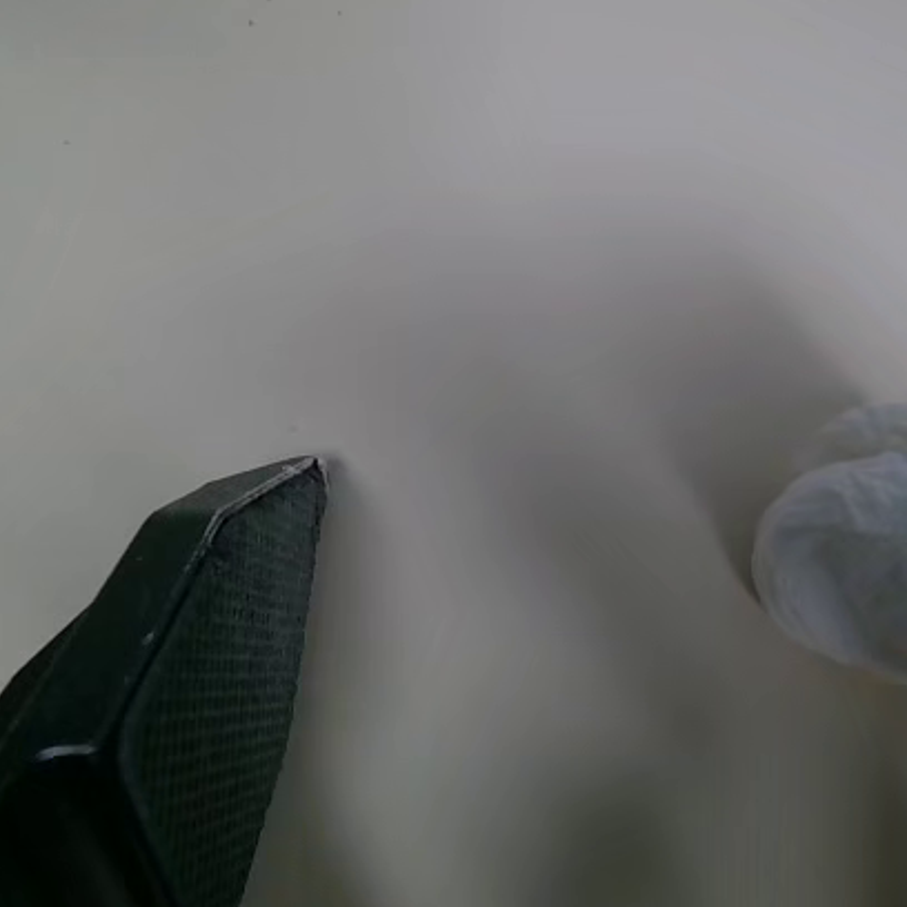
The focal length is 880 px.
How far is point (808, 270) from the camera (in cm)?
12.6
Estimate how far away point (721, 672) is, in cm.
9.8
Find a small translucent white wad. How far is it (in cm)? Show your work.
Location: (870, 563)
Endpoints: (840, 417), (872, 670)
Apparent size = √((872 − 840)² + (670 − 417)²) = 255 px
Actual size ≈ 3.1 cm
Depth = focal length × actual size / apparent size = 880 × 3.1 / 255 = 10.7 cm
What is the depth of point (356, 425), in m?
0.108
